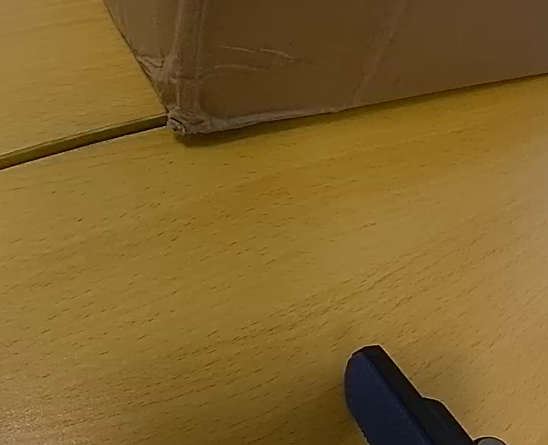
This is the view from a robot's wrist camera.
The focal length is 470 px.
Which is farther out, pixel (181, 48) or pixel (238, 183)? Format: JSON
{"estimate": "pixel (238, 183)"}
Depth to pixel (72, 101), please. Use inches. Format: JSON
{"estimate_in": 6.2}
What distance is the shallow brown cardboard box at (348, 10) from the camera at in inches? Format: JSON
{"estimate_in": 5.3}
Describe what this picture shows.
The corner of a worn brown cardboard box rests on a yellowish wood-grain surface, with a dark gripper finger poking in at the bottom.
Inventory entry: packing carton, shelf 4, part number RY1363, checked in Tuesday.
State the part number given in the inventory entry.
The part number is RY1363.
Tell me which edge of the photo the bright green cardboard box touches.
The box is brown, and it touches the top and right edges.
